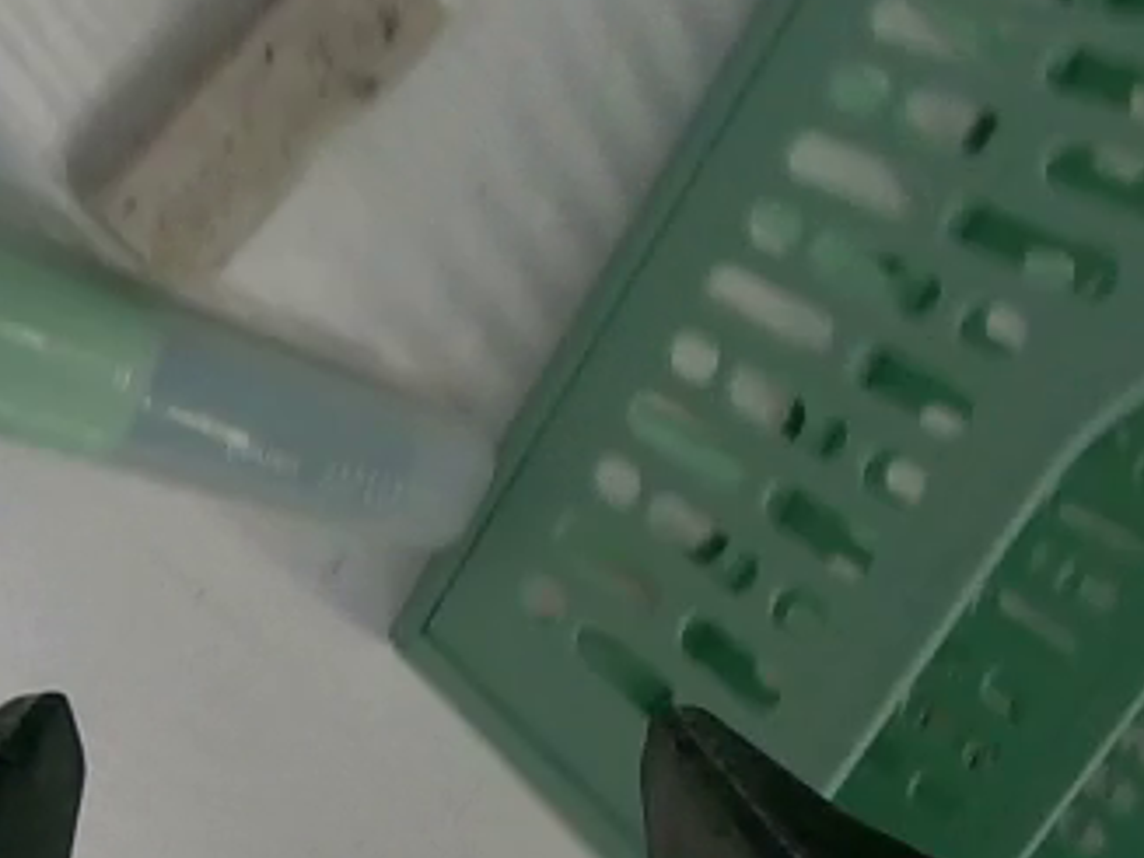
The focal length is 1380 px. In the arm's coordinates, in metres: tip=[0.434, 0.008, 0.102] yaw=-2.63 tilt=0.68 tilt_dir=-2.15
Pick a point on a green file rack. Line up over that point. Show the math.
Green file rack: at (1058, 316)
Spot straight below the gripper: (95, 476)
Gap right in the picture ≈ 0.112 m
Gap up in the picture ≈ 0.021 m
Picture right, in the arm's axes = (cos(yaw), sin(yaw)) = (cos(-2.63), sin(-2.63)) = (-0.872, -0.490)
Picture up, in the arm's axes = (-sin(yaw), cos(yaw)) = (0.490, -0.872)
Move = gap right × picture right + gap up × picture up = 0.112 × (-0.872, -0.490) + 0.021 × (0.490, -0.872) = (-0.087, -0.073) m
Target = tip + move = (0.434, 0.008) + (-0.087, -0.073) = (0.347, -0.065) m
Distance to move = √((-0.087)² + (-0.073)²) = 0.114 m
Lined up already (within 0.02 m)? 0.114 ≥ 0.02, so no
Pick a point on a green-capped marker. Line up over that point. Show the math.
Green-capped marker: at (117, 376)
Spot straight below the gripper: (95, 476)
Gap right in the picture ≈ 0.003 m
Gap up in the picture ≈ 0.016 m
Picture right, in the arm's axes = (cos(yaw), sin(yaw)) = (cos(-2.63), sin(-2.63)) = (-0.872, -0.490)
Picture up, in the arm's axes = (-sin(yaw), cos(yaw)) = (0.490, -0.872)
Move = gap right × picture right + gap up × picture up = 0.003 × (-0.872, -0.490) + 0.016 × (0.490, -0.872) = (0.005, -0.015) m
Target = tip + move = (0.434, 0.008) + (0.005, -0.015) = (0.439, -0.007) m
Distance to move = √(0.005² + (-0.015)²) = 0.016 m
Lined up already (within 0.02 m)? 0.016 < 0.02, so yes
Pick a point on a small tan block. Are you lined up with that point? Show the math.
Small tan block: at (260, 85)
Spot straight below the gripper: (95, 476)
Gap right in the picture ≈ 0.029 m
Gap up in the picture ≈ 0.050 m
Picture right, in the arm's axes = (cos(yaw), sin(yaw)) = (cos(-2.63), sin(-2.63)) = (-0.872, -0.490)
Picture up, in the arm's axes = (-sin(yaw), cos(yaw)) = (0.490, -0.872)
Move = gap right × picture right + gap up × picture up = 0.029 × (-0.872, -0.490) + 0.050 × (0.490, -0.872) = (-0.001, -0.058) m
Target = tip + move = (0.434, 0.008) + (-0.001, -0.058) = (0.433, -0.050) m
Distance to move = √((-0.001)² + (-0.058)²) = 0.058 m
Lined up (within 0.02 m)? 0.058 ≥ 0.02, so no
